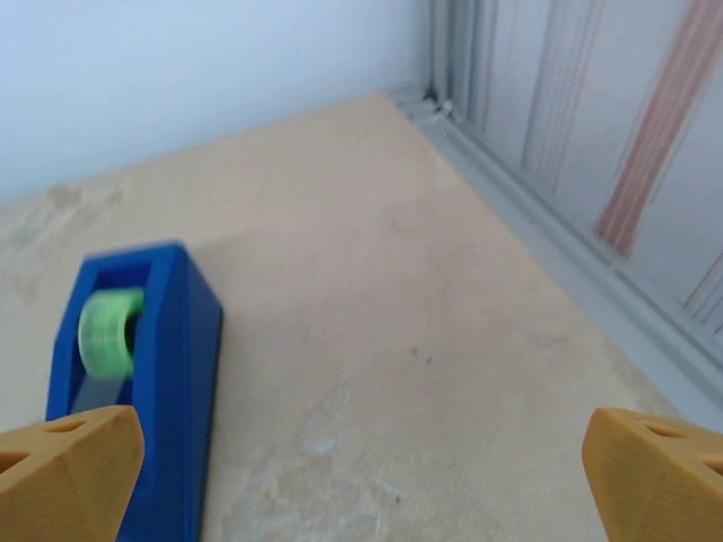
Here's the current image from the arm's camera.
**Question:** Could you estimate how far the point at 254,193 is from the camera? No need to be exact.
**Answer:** 380 millimeters.

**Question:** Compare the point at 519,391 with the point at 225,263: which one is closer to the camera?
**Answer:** The point at 519,391.

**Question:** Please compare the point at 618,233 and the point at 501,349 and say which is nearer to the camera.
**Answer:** It looks like the point at 501,349 is nearer.

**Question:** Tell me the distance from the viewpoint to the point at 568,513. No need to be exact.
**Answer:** Looks like 198 millimeters.

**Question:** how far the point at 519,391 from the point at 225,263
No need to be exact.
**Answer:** Approximately 217 millimeters.

